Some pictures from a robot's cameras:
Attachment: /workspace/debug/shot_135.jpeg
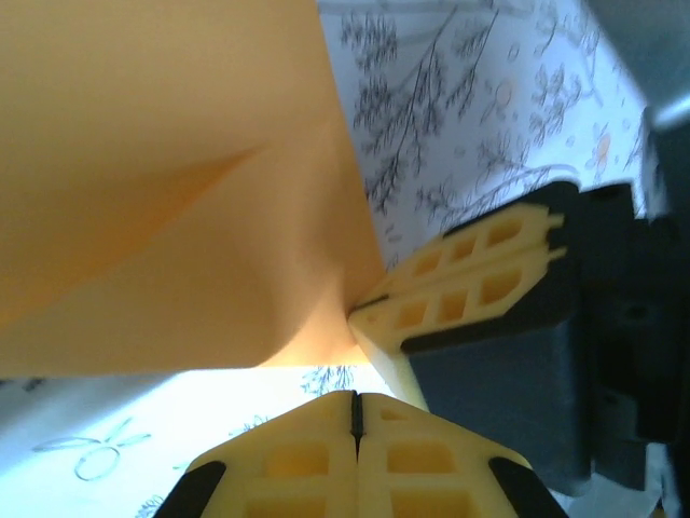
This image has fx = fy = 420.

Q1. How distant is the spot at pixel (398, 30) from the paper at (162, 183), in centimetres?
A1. 7.3 cm

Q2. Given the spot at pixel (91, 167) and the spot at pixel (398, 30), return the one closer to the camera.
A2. The spot at pixel (91, 167)

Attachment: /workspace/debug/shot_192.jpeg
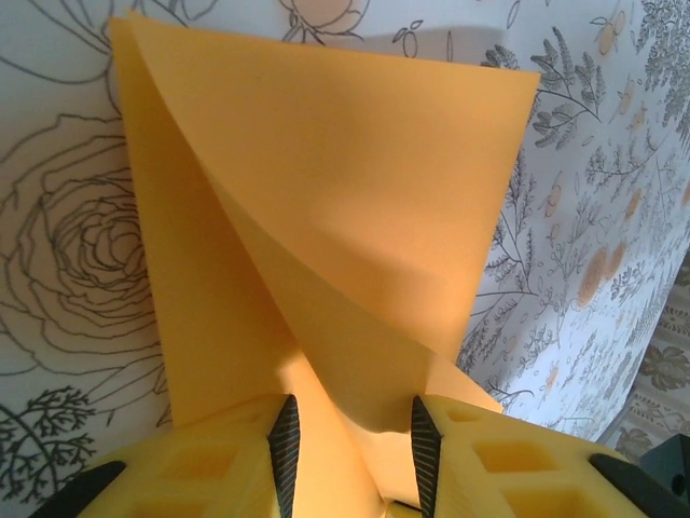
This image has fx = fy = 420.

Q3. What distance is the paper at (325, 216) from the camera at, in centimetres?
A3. 8.5 cm

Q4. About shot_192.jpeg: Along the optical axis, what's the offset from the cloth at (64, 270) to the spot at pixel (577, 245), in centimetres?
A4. 15.3 cm

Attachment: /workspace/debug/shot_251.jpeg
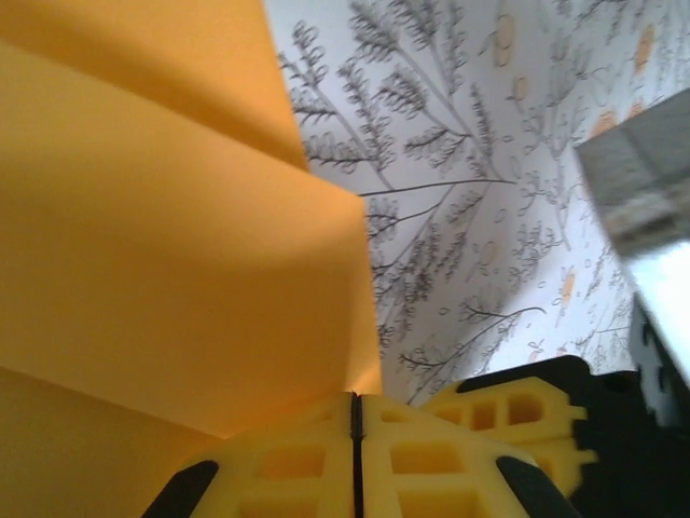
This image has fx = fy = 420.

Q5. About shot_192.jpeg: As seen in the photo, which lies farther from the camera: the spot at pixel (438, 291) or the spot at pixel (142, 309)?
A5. The spot at pixel (438, 291)

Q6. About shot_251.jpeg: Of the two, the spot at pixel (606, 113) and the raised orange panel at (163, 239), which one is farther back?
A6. The spot at pixel (606, 113)

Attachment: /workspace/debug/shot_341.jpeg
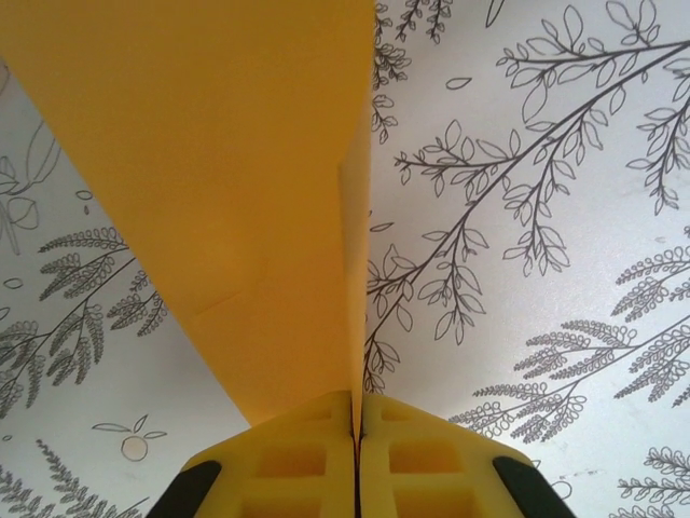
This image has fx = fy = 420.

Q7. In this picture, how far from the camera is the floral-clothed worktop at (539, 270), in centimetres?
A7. 10.2 cm

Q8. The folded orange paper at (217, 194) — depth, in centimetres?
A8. 10.5 cm

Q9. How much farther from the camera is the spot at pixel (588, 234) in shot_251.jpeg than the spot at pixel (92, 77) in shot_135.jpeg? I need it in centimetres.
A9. 14.2 cm

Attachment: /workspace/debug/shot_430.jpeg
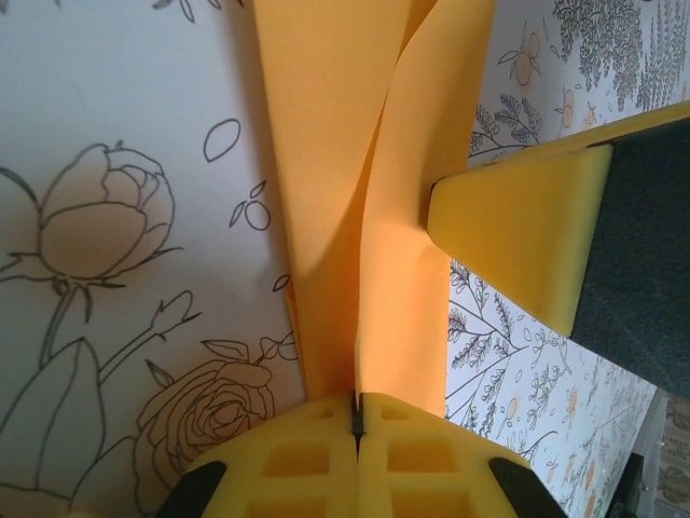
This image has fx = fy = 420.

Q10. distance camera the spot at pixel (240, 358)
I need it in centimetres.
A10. 7.5 cm

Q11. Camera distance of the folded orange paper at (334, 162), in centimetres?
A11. 8.2 cm

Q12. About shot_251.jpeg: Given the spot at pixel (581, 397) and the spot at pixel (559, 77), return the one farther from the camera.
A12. The spot at pixel (559, 77)

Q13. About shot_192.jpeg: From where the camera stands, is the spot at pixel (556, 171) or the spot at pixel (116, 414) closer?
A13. The spot at pixel (116, 414)

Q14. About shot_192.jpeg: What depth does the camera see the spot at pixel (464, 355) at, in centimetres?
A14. 16.2 cm

